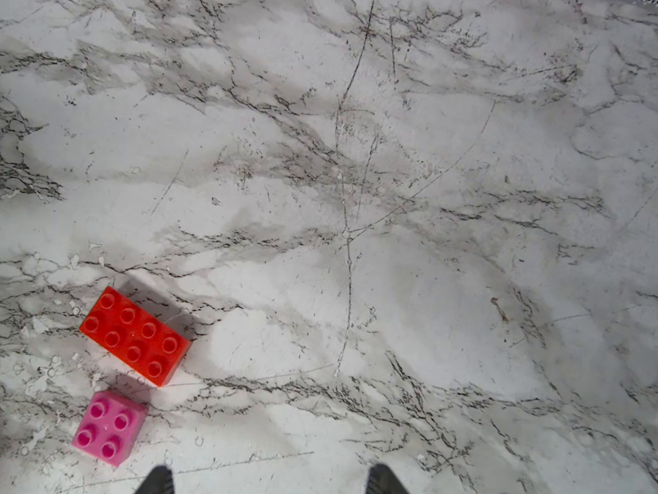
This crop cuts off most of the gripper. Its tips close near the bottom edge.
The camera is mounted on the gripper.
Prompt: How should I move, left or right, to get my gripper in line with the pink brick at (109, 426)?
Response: left

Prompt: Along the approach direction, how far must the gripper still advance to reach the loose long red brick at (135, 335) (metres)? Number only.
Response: 0.141

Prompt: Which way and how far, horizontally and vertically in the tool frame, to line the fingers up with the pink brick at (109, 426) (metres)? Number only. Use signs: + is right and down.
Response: (-0.101, 0.096)

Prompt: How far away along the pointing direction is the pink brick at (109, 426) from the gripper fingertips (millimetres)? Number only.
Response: 108

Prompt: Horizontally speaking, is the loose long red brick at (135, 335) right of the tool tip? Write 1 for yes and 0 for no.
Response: 0

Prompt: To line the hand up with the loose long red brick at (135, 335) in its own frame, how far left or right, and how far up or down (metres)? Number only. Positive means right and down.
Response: (-0.090, 0.057)

